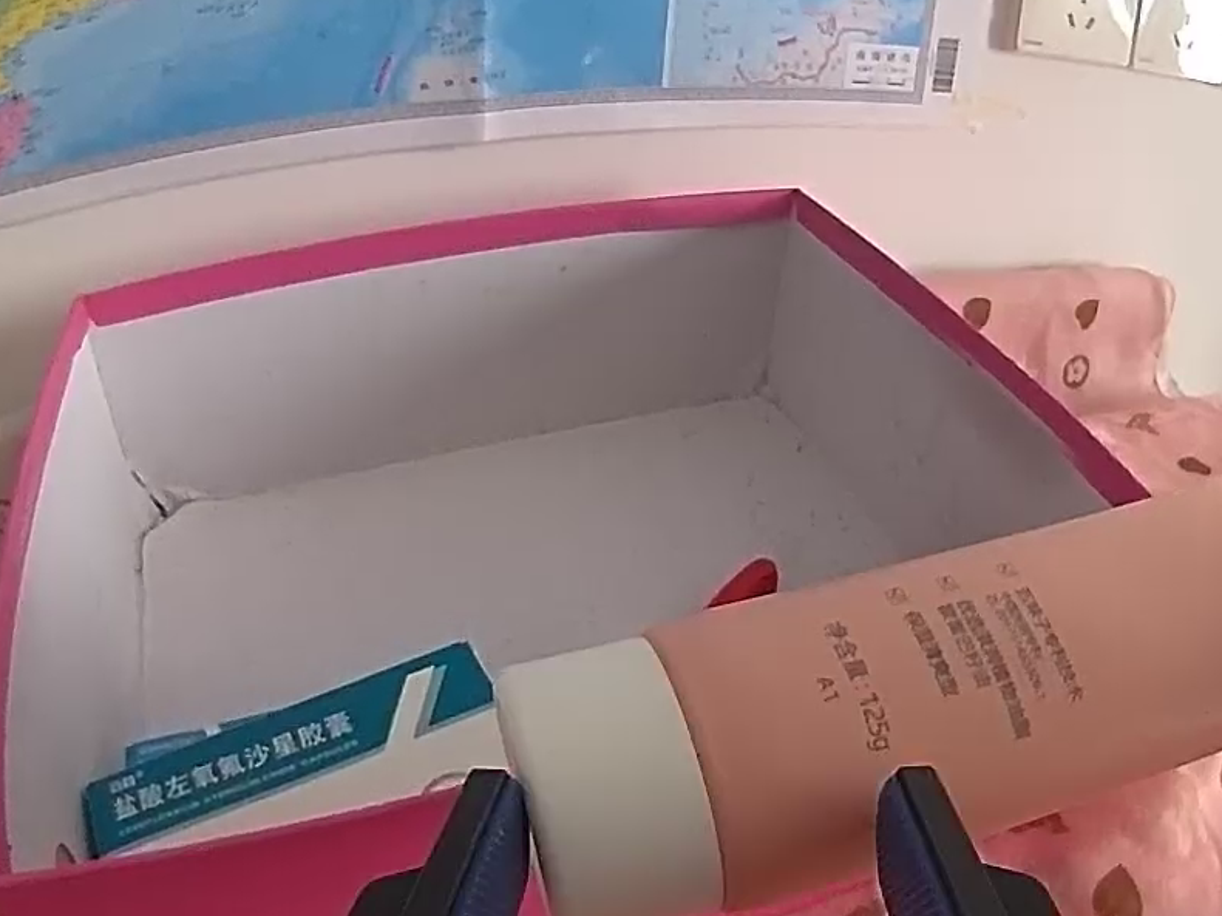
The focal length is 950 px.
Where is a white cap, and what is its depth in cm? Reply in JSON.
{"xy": [604, 760], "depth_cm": 11.9}
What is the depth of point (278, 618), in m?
0.316
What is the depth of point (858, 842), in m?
0.126
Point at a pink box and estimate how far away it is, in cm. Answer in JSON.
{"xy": [510, 433], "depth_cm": 40.2}
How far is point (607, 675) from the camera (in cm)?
12.7
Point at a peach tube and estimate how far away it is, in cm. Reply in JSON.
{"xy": [706, 760], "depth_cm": 12.1}
